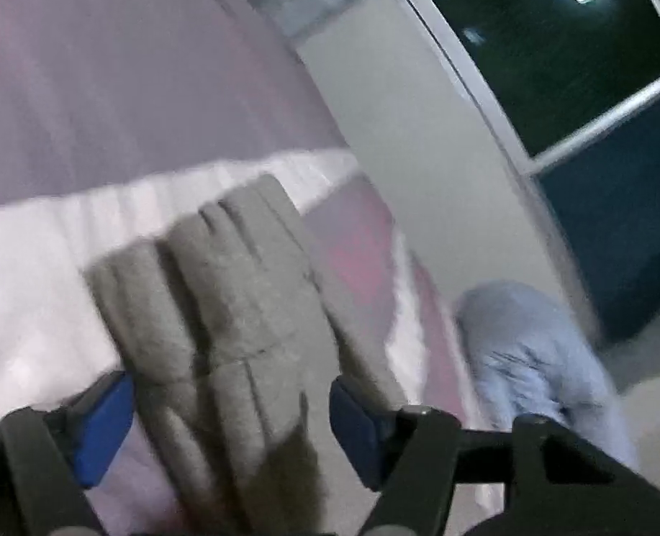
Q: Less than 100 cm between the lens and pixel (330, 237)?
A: Yes.
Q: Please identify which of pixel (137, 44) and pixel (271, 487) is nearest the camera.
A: Pixel (271, 487).
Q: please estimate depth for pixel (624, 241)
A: 182.1 cm.
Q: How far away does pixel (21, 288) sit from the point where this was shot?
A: 11.3 cm.
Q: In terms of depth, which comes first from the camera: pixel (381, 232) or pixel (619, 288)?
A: Pixel (381, 232).
